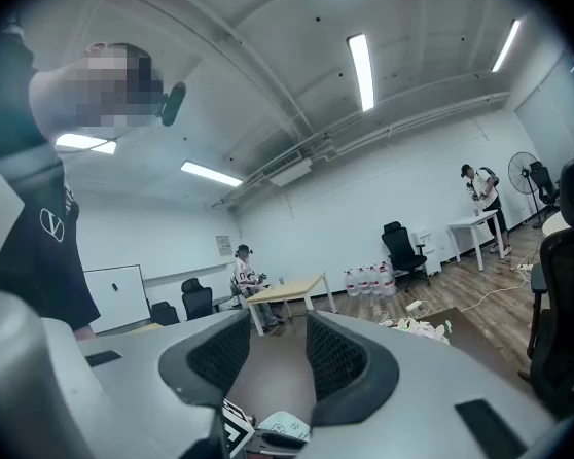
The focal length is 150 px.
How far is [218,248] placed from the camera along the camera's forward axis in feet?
12.60

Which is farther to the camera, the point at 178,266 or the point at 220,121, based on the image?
the point at 178,266

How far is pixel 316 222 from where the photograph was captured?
3.54 m

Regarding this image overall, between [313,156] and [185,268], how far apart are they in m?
3.59

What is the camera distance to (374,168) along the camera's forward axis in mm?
2972

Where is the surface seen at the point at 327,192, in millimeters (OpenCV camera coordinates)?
(921, -830, 3443)

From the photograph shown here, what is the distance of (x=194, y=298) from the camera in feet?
6.45

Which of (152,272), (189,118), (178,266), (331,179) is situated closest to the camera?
(189,118)

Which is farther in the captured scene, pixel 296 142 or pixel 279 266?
pixel 279 266

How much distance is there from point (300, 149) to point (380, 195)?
1883mm

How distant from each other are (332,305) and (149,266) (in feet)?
11.25

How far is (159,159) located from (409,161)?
191.29 inches

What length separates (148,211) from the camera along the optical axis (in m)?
2.52

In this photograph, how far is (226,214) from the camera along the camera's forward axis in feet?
14.66

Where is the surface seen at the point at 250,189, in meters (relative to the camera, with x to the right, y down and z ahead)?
(-1.089, -1.198, 4.528)

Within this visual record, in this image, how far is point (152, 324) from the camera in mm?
1685

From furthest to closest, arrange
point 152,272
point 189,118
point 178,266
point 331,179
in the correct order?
point 331,179
point 178,266
point 152,272
point 189,118

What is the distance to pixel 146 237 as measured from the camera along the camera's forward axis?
7.783 ft

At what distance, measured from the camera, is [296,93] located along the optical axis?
2.21 meters

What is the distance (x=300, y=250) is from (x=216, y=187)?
273.7 centimetres

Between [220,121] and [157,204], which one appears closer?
[220,121]

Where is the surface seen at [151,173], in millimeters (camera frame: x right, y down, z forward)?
(-2658, -1150, 2381)

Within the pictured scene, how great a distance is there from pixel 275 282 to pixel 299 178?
2.77 meters
